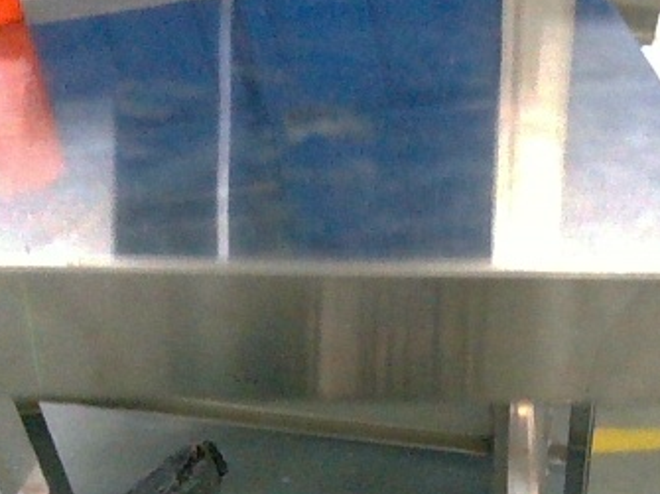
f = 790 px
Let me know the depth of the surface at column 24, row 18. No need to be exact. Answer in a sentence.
The surface at column 24, row 18 has a depth from the camera of 471 millimetres.
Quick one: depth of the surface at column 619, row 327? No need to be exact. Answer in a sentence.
The camera sees the surface at column 619, row 327 at a depth of 194 millimetres.
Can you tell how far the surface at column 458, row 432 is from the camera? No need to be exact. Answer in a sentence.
Looking through the camera, the surface at column 458, row 432 is about 994 millimetres away.
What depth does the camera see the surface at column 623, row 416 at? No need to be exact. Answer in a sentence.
The depth of the surface at column 623, row 416 is 216 millimetres.
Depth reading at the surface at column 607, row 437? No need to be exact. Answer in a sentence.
The surface at column 607, row 437 sits 220 millimetres from the camera.
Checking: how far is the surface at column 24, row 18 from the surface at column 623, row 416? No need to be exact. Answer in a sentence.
As the crow flies, the surface at column 24, row 18 to the surface at column 623, row 416 is 396 millimetres.
